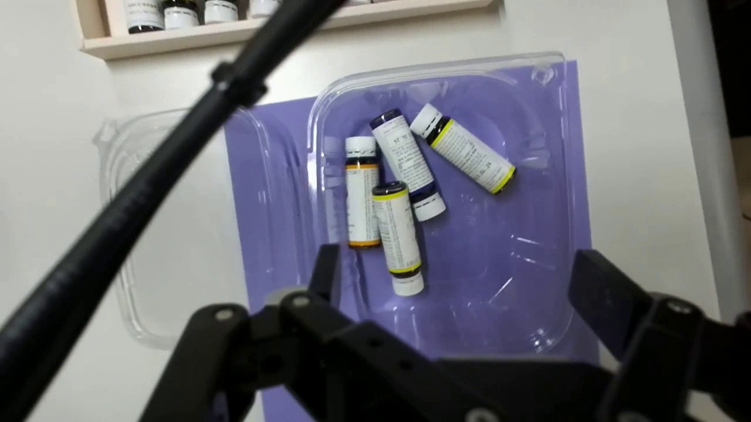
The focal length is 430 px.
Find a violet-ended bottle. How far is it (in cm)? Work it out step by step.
Location: (407, 161)
Endpoints: (383, 114), (435, 217)
Size in the image = √((435 - 383)² + (217 - 114)²) = 115 px
Real size ≈ 7.9 cm
Depth = focal length × real size / size in the image = 430 × 7.9 / 115 = 29.5 cm
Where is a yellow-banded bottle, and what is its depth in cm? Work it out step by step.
Location: (464, 150)
Endpoints: (417, 115), (507, 183)
Size in the image = √((507 - 417)² + (183 - 115)²) = 113 px
Real size ≈ 7.6 cm
Depth = focal length × real size / size in the image = 430 × 7.6 / 113 = 28.9 cm
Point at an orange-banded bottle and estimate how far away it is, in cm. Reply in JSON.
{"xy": [362, 196], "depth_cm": 29.4}
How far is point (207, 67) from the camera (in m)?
0.316
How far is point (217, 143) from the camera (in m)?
0.320
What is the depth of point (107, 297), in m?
0.337
